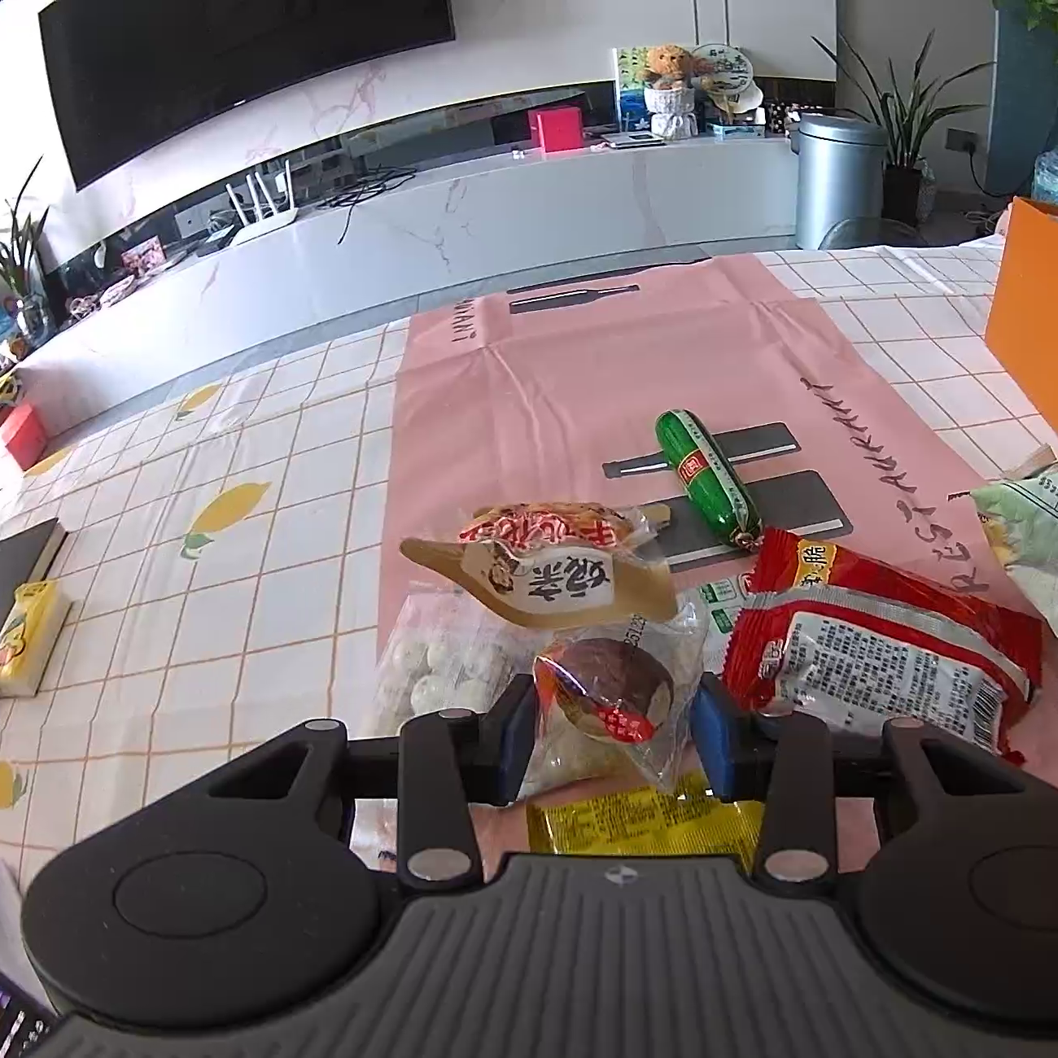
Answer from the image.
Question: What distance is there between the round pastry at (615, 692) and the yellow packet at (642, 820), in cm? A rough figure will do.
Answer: about 5 centimeters

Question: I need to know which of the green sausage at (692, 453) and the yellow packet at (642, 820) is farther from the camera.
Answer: the green sausage

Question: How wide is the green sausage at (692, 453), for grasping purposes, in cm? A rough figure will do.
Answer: about 2 centimeters

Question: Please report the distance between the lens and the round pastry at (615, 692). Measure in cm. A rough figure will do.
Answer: about 14 centimeters

